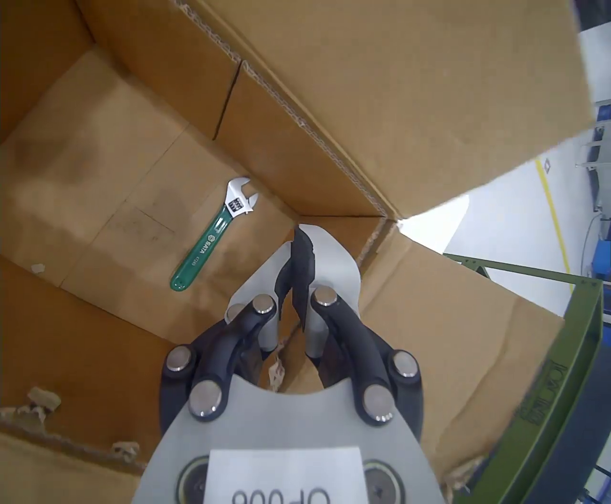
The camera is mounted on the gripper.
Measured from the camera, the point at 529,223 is 1.997 m away.
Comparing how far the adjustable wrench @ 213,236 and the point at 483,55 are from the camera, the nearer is the point at 483,55.
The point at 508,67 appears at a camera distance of 0.094 m.
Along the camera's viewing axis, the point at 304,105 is 0.133 m out.
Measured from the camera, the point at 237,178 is 0.275 m away.
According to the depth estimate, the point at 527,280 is 2.070 m from the camera.
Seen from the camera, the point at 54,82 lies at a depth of 0.200 m.
